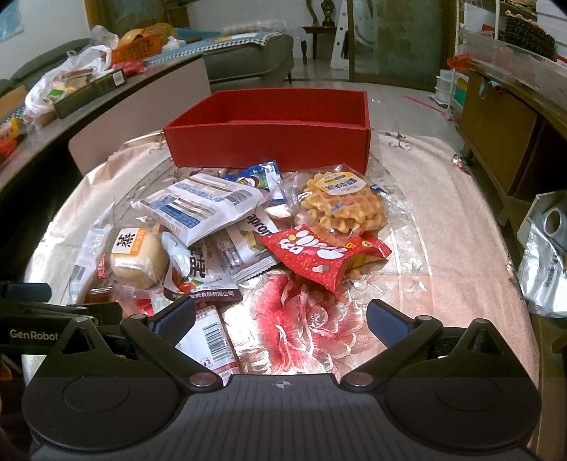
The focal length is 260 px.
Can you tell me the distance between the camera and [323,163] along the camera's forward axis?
1.028 feet

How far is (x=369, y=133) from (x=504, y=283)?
22.4 centimetres

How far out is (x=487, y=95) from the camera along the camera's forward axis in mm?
503

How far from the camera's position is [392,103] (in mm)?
1262

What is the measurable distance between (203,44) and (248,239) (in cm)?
96.2

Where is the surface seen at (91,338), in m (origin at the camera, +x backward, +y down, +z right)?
(-0.062, 0.030, -0.059)

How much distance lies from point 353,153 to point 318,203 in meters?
0.105

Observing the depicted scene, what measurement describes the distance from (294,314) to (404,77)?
1.965 metres

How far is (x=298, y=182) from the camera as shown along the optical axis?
1.053ft

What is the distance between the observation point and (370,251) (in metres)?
0.219

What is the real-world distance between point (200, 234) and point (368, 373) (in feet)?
0.575

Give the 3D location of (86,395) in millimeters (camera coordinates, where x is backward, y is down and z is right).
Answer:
(-39, 35, -44)

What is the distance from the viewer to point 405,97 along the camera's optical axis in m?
1.345

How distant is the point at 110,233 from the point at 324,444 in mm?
295

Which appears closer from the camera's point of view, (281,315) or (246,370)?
(246,370)

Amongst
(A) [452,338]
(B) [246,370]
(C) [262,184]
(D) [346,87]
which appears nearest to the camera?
(A) [452,338]

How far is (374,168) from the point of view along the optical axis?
0.335 metres

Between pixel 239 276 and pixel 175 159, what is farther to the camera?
pixel 175 159

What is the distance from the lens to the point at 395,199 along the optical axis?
290 mm

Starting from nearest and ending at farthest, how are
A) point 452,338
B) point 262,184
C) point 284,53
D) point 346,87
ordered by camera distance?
point 452,338 < point 262,184 < point 284,53 < point 346,87

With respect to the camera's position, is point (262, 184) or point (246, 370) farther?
point (262, 184)

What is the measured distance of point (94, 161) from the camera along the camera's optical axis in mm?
395

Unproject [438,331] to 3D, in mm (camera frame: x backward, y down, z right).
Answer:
(-74, 30, 52)
